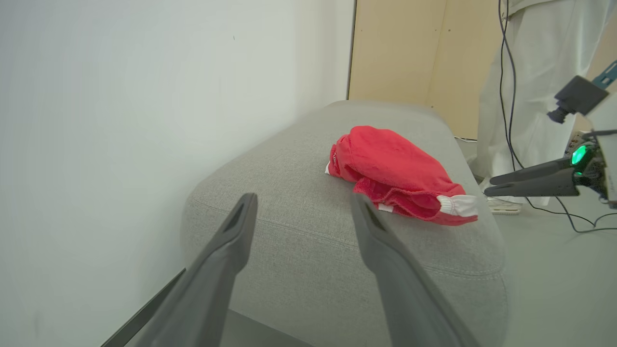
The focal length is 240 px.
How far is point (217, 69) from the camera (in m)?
0.561
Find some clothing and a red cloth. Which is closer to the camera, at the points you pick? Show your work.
Clothing: at (560, 20), depth ~ 59.7 cm
Red cloth: at (399, 176), depth ~ 30.1 cm
Compare the depths: 30.1 < 59.7
Answer: red cloth
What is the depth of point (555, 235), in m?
0.789
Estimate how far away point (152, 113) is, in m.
0.442
